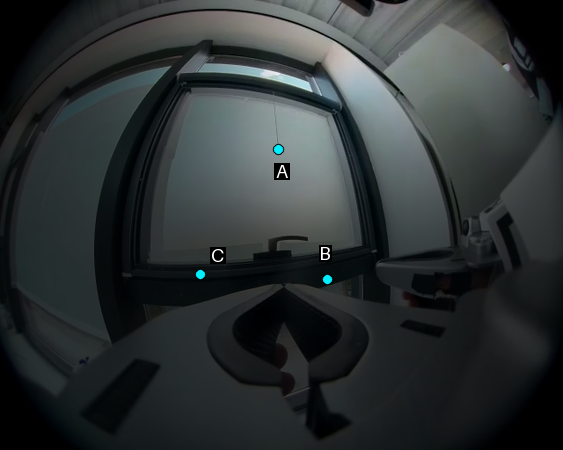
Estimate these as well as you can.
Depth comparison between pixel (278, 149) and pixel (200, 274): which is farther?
pixel (278, 149)
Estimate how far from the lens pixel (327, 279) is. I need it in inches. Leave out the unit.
15.8
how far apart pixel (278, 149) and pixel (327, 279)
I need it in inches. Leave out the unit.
20.3
